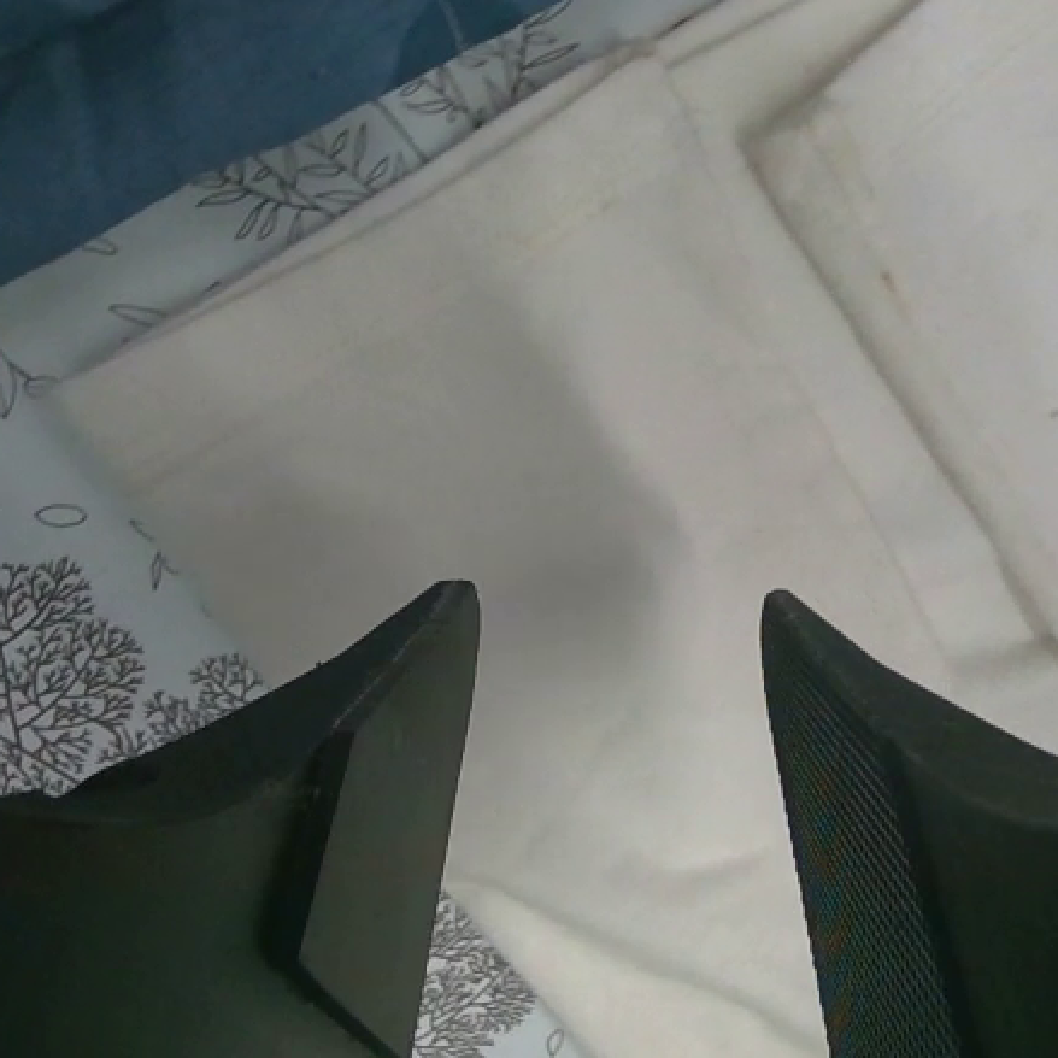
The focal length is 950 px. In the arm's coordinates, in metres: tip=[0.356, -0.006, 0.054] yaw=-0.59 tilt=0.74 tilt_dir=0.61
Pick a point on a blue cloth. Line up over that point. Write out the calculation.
Blue cloth: at (3, 162)
Spot straight below the gripper: (559, 557)
Error right in the picture ≈ -0.081 m
Error up in the picture ≈ 0.066 m
Picture right, in the arm's axes = (cos(yaw), sin(yaw)) = (cos(-0.59), sin(-0.59)) = (0.831, -0.556)
Picture up, in the arm's axes = (-sin(yaw), cos(yaw)) = (0.556, 0.831)
Move = error right × picture right + error up × picture up = -0.081 × (0.831, -0.556) + 0.066 × (0.556, 0.831) = (-0.031, 0.100) m
New position = tip + move = (0.356, -0.006) + (-0.031, 0.100) = (0.325, 0.094) m
Length of the move = √((-0.031)² + 0.100²) = 0.105 m
Lined up before the move (within 0.02 m)? 0.105 ≥ 0.02, so no
